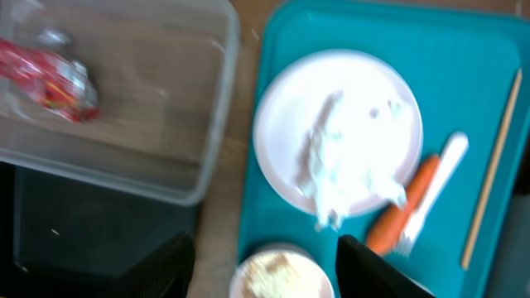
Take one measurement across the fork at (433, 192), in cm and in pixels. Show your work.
True size ~ 16.6 cm
Edge pixels: (402, 255), (463, 133)
Size in pixels = sqrt((463 - 402)**2 + (255 - 133)**2) = 136 px
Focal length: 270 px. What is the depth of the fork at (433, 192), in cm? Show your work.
Depth = focal length * true size / size in pixels = 270 * 16.6 / 136 = 33.0 cm
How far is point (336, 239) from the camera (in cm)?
34.3
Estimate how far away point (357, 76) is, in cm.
29.9
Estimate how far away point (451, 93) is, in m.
0.308
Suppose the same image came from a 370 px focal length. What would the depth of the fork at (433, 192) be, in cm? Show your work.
Depth = focal length * true size / size in pixels = 370 * 16.6 / 136 = 45.2 cm
